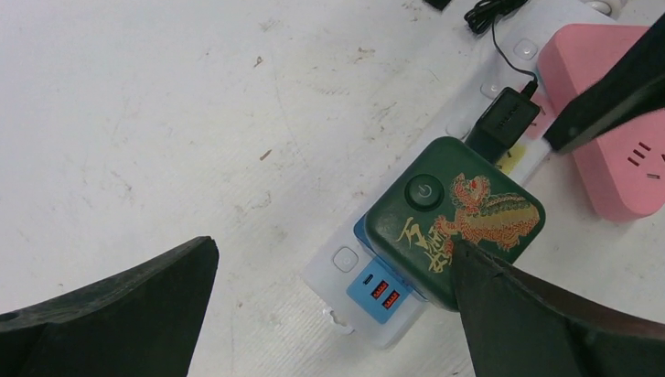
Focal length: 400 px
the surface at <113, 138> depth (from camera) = 0.369 m.
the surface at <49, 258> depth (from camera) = 0.345 m.
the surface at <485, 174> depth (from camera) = 0.158 m.
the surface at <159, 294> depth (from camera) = 0.106 m.
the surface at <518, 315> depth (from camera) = 0.090 m.
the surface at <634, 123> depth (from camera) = 0.241 m.
